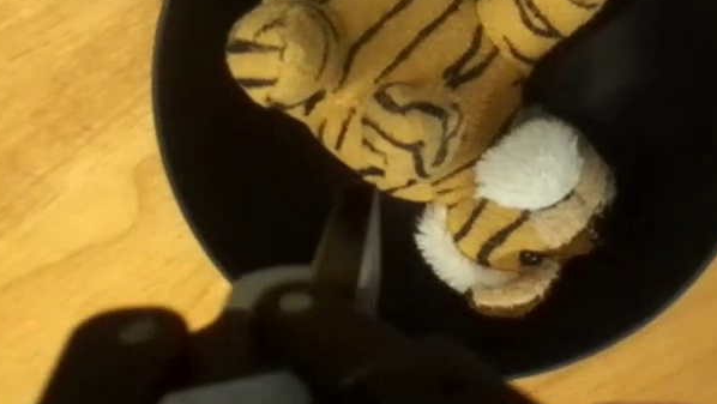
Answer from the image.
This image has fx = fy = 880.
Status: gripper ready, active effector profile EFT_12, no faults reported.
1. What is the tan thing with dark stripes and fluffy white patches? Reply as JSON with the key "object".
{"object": "stuffed toy tiger"}
2. how far between the surface at (x=100, y=127) and the surface at (x=335, y=137)
Report lengths in cm. A rough figure will do. Leave out the unit.
11
3. camera to the black bowl near (x=666, y=58) distance pls
Report lengths in cm. A rough figure will do. Leave out the unit.
27
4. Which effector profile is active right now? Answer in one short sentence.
The active effector profile is EFT_12.
5. Verify: the surface at (x=100, y=127) has smaller depth from the camera than the surface at (x=556, y=234). Yes or no?
no
6. Estimate the real-world distance between the surface at (x=367, y=6) and the black bowl near (x=666, y=58). Report lengths in cm. A rough figure will do. Leave out the unit.
10
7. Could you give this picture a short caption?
Plush tiger in a black dish
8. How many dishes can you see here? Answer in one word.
One
